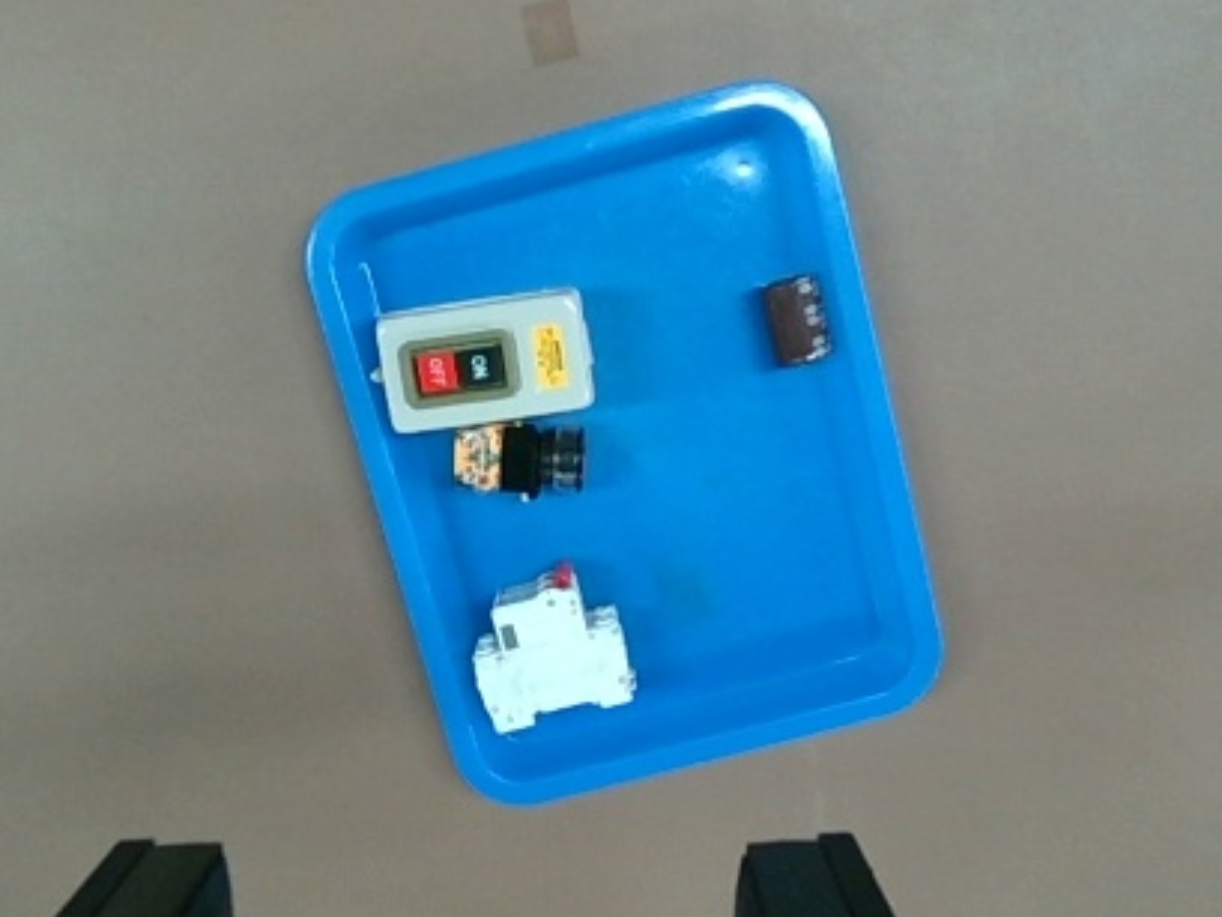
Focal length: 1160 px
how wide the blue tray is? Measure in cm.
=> 26.3 cm
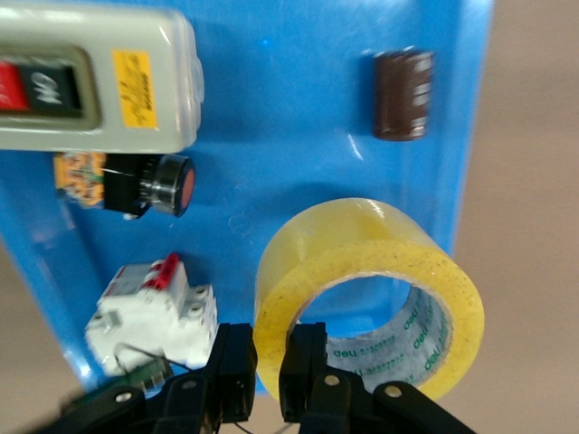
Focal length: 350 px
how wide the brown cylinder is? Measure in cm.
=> 2.8 cm
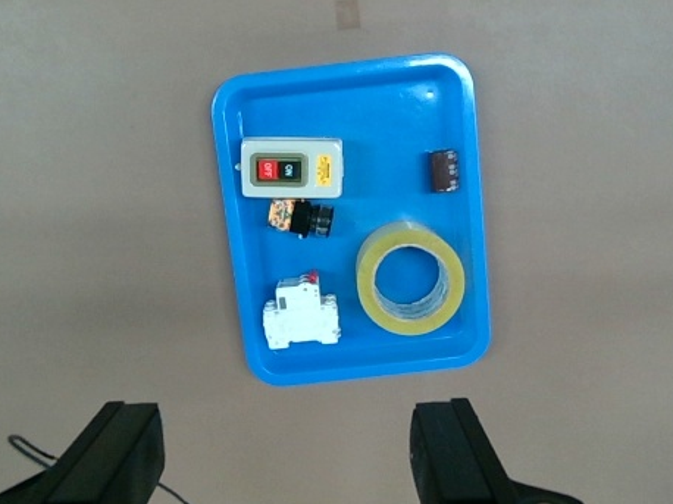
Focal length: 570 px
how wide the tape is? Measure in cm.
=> 11.0 cm
